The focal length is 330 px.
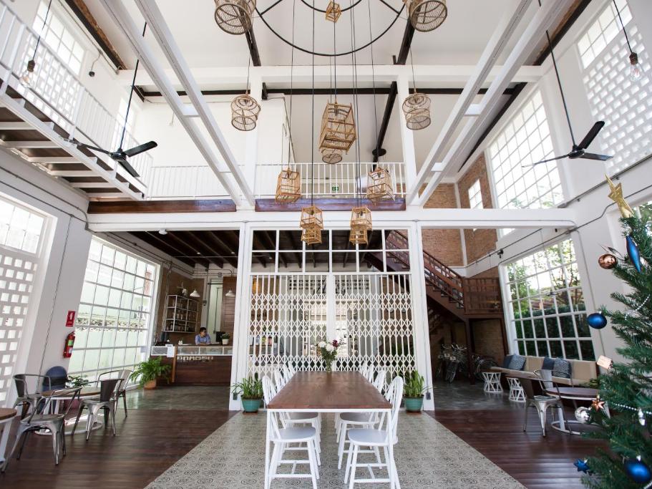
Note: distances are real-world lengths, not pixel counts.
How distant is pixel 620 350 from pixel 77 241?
7433 mm

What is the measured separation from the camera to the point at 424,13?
90.0 inches

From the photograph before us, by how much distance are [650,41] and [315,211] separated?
5023 mm

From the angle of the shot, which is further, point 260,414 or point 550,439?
point 260,414

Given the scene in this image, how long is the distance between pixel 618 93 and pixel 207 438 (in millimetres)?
7601

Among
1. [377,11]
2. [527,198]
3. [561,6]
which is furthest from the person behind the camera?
[527,198]

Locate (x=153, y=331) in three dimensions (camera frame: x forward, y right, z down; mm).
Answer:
(8498, -4414, 2213)

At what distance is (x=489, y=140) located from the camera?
29.4ft

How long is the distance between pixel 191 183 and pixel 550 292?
778cm

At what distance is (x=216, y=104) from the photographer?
778cm

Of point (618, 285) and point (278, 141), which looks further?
point (278, 141)

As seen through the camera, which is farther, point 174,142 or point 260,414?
point 174,142

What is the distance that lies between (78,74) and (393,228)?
6.38 meters

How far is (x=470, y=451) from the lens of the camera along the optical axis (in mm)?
3411

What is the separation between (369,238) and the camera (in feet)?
25.5

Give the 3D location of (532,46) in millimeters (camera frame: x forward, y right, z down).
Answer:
(2847, 1776, -1698)

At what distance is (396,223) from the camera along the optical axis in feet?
20.5

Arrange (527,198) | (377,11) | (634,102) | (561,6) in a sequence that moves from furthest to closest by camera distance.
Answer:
1. (527,198)
2. (377,11)
3. (634,102)
4. (561,6)

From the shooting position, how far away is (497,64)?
720 cm

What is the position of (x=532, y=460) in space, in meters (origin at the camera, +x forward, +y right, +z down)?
(3.20, 2.00, 2.08)

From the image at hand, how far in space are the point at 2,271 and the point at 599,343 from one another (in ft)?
30.4

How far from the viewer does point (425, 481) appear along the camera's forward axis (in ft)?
8.84

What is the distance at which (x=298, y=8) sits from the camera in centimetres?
582
